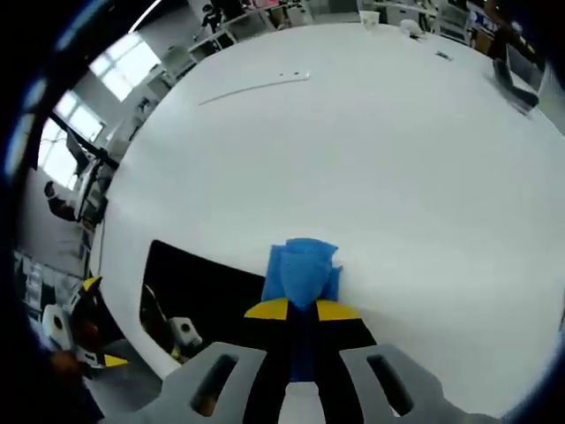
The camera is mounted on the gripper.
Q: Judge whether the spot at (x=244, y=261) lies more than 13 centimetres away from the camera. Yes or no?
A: Yes
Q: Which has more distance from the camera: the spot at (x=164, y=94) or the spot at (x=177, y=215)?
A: Farther: the spot at (x=164, y=94)
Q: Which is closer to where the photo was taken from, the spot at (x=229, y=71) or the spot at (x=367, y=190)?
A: It looks like the spot at (x=367, y=190) is nearer.
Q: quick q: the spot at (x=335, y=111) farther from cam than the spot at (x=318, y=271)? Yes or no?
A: Yes
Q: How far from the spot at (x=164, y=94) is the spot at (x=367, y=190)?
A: Around 510.3 centimetres.
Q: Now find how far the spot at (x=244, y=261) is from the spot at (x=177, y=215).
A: The distance is about 14.6 centimetres.
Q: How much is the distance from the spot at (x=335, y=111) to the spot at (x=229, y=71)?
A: About 44.1 centimetres, straight-line.
